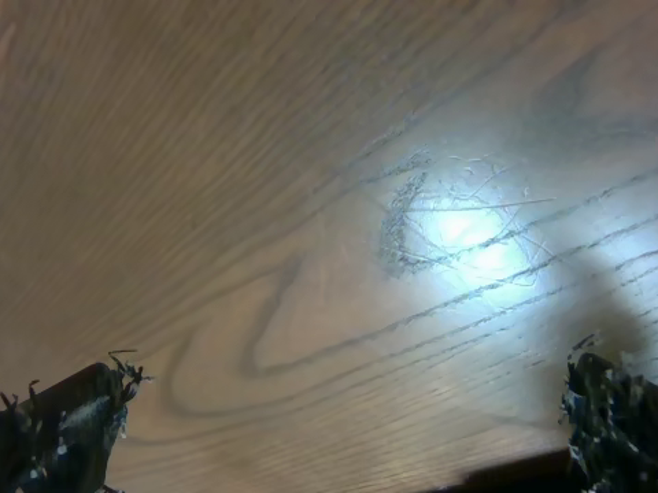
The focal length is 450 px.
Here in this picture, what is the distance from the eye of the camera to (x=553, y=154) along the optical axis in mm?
180

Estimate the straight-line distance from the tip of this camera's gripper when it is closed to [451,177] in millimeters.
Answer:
133

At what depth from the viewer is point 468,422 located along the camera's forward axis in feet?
0.895

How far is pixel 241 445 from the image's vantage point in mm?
356

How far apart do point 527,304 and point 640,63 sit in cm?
11.4

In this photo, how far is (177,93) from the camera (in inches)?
8.42

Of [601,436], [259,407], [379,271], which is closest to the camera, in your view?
[601,436]

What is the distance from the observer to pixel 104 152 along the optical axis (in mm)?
244

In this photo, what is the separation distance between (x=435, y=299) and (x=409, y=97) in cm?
10.4

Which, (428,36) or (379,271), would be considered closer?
(428,36)

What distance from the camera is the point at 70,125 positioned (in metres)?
0.241

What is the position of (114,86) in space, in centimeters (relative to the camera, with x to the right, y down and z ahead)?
(-10.7, -8.0, 22.2)

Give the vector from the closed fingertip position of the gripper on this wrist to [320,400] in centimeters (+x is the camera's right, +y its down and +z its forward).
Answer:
(-0.7, 7.0, 20.6)

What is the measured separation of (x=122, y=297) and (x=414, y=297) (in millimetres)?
197

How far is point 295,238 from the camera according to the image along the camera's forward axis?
0.238m

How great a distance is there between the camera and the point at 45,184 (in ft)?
0.879

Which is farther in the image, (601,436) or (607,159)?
(607,159)

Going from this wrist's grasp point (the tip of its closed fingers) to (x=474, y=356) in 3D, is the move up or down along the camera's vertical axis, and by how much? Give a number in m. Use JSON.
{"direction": "down", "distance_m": 0.027}

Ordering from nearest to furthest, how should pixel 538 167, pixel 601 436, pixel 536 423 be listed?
pixel 601 436, pixel 538 167, pixel 536 423

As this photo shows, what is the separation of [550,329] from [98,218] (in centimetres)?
26.4

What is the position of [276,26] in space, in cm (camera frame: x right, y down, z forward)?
(-2.2, -9.2, 18.5)

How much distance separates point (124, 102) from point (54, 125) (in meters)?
0.052

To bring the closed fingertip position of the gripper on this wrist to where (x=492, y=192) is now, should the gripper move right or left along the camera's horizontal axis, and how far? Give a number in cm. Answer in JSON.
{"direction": "right", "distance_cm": 7.2}

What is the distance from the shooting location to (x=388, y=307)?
9.61 inches

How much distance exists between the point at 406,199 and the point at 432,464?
0.655 feet

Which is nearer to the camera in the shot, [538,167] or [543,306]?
[538,167]

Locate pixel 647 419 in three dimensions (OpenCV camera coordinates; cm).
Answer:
(5.3, 2.9, 7.2)
